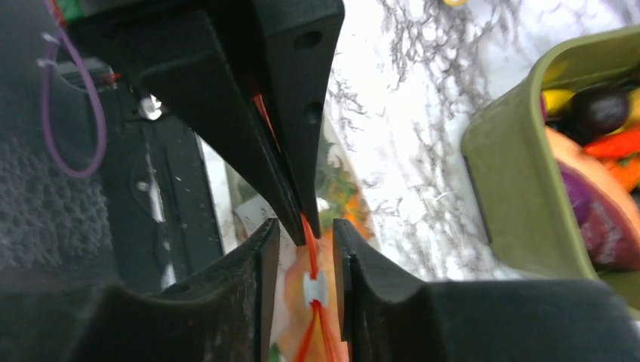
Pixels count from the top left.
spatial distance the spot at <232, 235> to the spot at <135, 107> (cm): 20.7
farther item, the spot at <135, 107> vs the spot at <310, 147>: spot at <135, 107>
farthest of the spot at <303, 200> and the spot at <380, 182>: spot at <380, 182>
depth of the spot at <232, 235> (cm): 41.7
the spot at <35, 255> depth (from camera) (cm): 38.3
